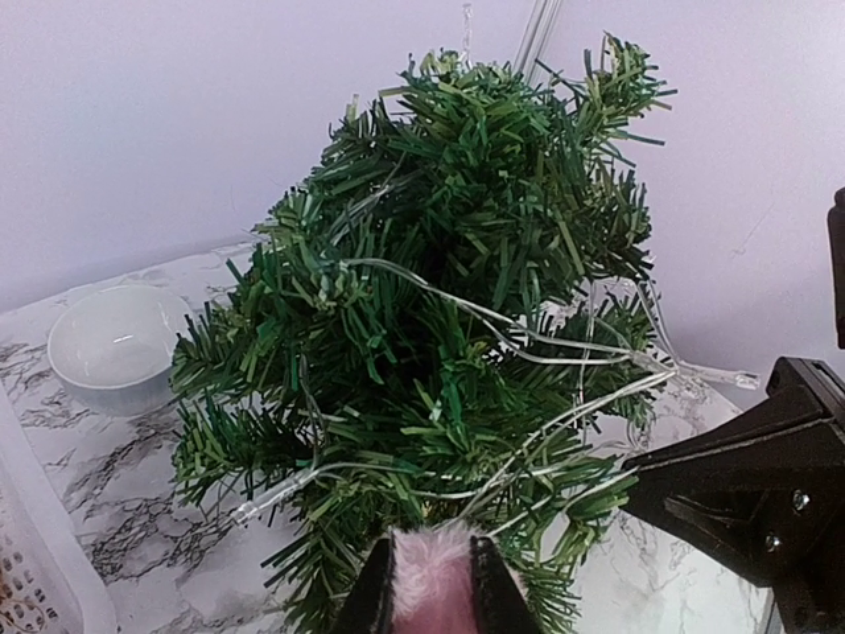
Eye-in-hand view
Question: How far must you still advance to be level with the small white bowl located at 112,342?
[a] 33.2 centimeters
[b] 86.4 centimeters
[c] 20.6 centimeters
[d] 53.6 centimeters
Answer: c

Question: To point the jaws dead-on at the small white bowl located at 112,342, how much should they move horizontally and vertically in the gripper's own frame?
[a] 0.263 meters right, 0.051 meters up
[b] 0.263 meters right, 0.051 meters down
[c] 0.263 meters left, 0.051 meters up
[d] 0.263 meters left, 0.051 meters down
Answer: d

